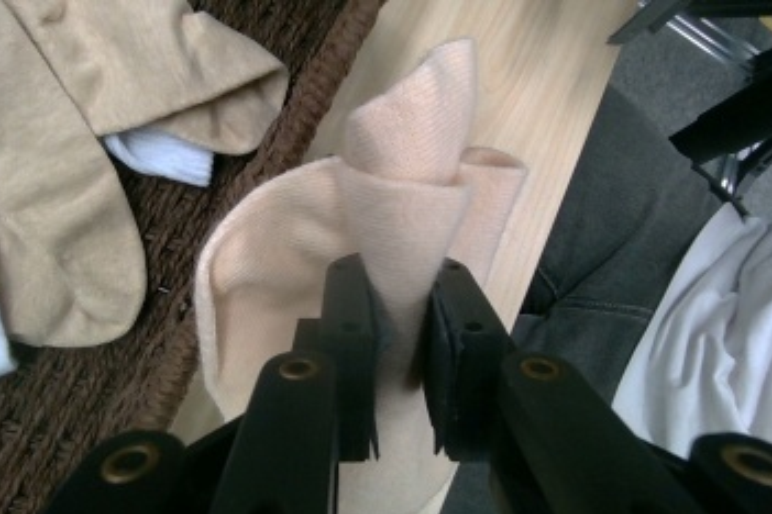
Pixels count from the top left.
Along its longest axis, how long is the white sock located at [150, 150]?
Best guess, 46mm.
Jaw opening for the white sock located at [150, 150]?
Roughly 19mm.
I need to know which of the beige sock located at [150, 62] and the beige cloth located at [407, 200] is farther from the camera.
The beige sock is further.
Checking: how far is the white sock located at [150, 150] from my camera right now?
Maybe 212mm.
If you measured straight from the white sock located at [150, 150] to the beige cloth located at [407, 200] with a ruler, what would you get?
Looks like 163mm.
